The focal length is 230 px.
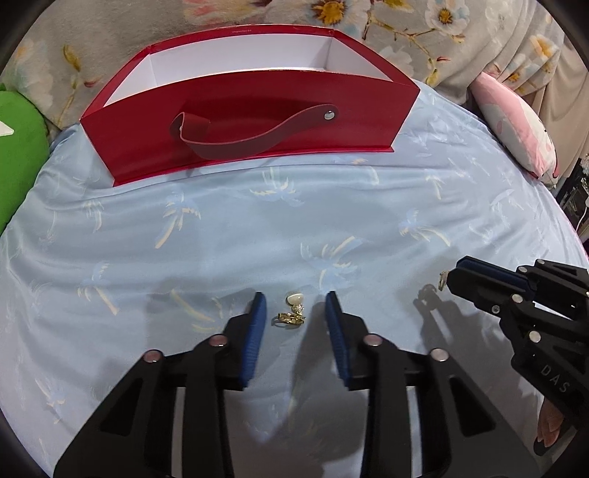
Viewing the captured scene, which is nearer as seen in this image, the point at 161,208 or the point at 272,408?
the point at 272,408

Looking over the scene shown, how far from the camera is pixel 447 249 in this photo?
0.164 m

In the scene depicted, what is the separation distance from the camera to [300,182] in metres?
0.191

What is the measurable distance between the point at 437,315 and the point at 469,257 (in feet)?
0.151

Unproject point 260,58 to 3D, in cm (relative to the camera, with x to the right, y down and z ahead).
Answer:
(-6.0, -31.6, 30.0)

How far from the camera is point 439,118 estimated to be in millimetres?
353

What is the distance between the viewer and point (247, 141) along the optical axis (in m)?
0.155

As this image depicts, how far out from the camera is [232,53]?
0.909ft

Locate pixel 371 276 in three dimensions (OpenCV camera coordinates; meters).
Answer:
(0.052, 0.025, 0.145)

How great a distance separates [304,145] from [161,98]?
145mm

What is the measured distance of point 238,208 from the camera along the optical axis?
0.561 feet

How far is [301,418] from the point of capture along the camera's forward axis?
9.1 centimetres

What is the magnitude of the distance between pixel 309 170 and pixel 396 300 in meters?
0.134

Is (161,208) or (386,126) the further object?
(386,126)

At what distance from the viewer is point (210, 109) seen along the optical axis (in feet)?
0.502

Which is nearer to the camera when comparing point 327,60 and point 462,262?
point 462,262

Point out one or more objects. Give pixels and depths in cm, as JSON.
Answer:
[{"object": "red box", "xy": [257, 120], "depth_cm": 17.7}]

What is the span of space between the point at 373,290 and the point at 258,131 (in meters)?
0.163
